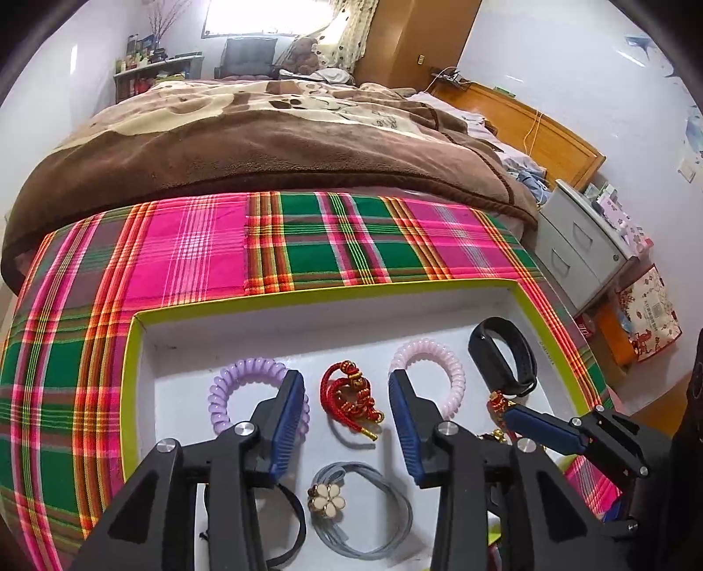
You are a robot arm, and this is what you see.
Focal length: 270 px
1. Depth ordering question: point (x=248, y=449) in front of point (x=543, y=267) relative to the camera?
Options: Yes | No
Yes
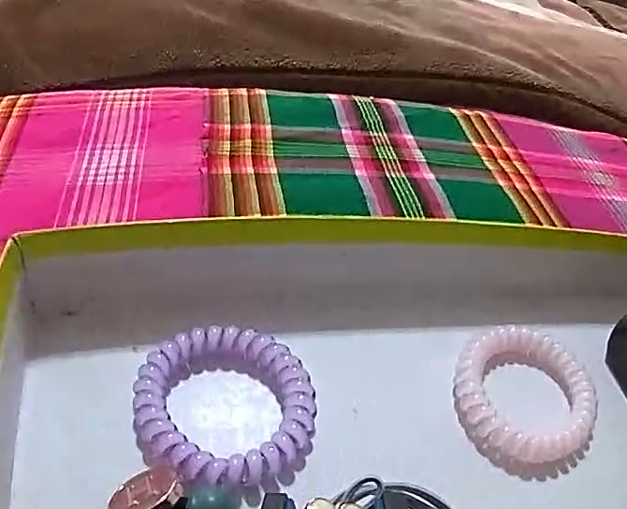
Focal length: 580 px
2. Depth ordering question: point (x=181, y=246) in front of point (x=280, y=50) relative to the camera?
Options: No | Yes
Yes
